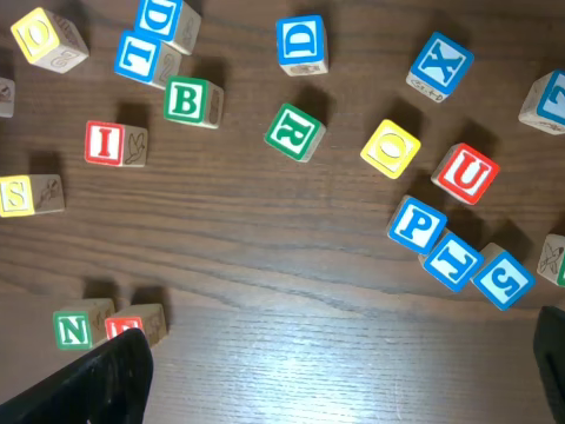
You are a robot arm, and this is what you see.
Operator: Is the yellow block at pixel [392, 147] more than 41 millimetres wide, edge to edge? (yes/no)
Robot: No.
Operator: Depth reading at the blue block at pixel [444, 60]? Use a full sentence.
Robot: The distance from the camera to the blue block at pixel [444, 60] comes out to 241 millimetres.
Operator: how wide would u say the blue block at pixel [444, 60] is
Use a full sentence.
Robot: The true width of the blue block at pixel [444, 60] is 30 millimetres.
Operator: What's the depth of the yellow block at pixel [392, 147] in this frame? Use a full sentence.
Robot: The depth of the yellow block at pixel [392, 147] is 250 millimetres.
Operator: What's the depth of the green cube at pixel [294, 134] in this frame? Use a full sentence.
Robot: The camera is separated from the green cube at pixel [294, 134] by 257 millimetres.
